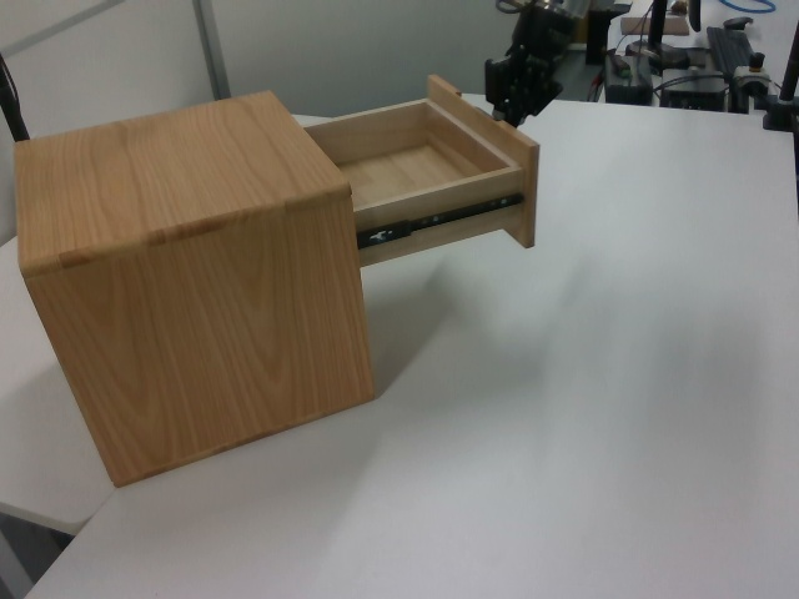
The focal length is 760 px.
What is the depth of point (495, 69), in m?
1.011
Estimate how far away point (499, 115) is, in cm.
105.8
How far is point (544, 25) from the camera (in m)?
0.992
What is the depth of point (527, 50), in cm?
101.7
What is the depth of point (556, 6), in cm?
98.9
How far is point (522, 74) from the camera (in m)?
1.030
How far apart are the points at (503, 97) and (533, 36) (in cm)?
8.7
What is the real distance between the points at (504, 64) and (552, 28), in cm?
7.5
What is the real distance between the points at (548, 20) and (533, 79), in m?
0.084
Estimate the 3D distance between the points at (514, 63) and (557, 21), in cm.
7.3
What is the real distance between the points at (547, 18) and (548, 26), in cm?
1.1
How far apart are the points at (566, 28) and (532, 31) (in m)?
0.044
